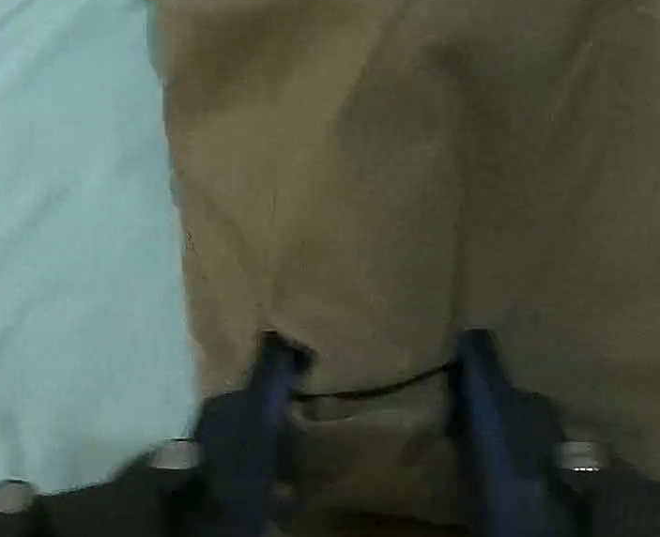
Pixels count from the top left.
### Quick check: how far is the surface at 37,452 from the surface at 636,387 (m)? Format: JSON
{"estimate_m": 0.148}

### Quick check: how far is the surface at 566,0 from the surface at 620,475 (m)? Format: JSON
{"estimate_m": 0.095}

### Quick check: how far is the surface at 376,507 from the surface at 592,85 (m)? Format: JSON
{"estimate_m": 0.101}

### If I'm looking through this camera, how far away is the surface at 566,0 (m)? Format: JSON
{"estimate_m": 0.107}

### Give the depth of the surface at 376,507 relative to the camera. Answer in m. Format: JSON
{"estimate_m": 0.112}

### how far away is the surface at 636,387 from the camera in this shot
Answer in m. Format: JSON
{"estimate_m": 0.110}

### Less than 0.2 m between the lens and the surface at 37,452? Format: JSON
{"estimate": true}

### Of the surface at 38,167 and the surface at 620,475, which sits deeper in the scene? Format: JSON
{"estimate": "surface at 38,167"}

